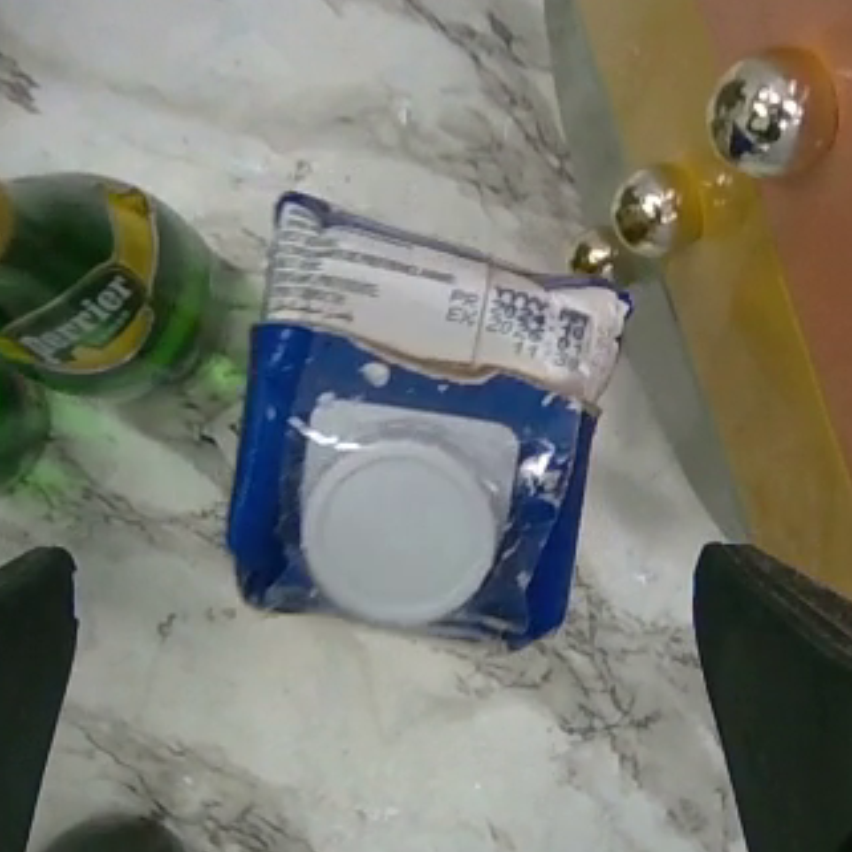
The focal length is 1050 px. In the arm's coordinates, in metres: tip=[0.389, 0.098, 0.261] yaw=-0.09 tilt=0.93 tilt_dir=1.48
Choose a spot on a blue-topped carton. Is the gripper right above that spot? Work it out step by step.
Blue-topped carton: at (415, 481)
Going straight down, the gripper lands at: (385, 557)
Gap right in the picture: about 0.005 m
Gap up in the picture: about 0.011 m
Picture right, in the arm's axes = (cos(yaw), sin(yaw)) = (cos(-0.09), sin(-0.09)) = (0.996, -0.090)
Picture up, in the arm's axes = (-sin(yaw), cos(yaw)) = (0.090, 0.996)
Move = gap right * picture right + gap up * picture up = 0.005 * (0.996, -0.090) + 0.011 * (0.090, 0.996) = (0.006, 0.011) m
Goal = tip + move = (0.389, 0.098) + (0.006, 0.011) = (0.395, 0.109) m
Distance to move = sqrt(0.006^2 + 0.011^2) = 0.013 m
Lined up (within 0.02 m)? 0.013 < 0.02, so yes
